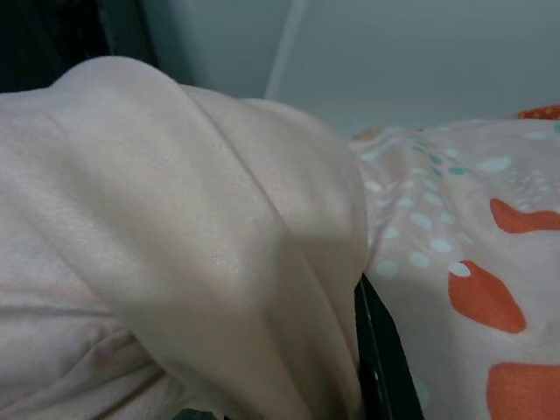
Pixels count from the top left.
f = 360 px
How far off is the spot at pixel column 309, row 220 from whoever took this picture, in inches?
Approx. 2.9 in
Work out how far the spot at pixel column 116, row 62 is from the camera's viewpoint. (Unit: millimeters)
Approx. 84 mm
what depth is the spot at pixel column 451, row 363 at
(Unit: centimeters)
Approx. 8.9 cm
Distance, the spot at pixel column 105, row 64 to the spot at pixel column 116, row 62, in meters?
Approx. 0.003 m
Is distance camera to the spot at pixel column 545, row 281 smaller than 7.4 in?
Yes
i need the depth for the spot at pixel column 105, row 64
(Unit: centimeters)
Approx. 8.4 cm
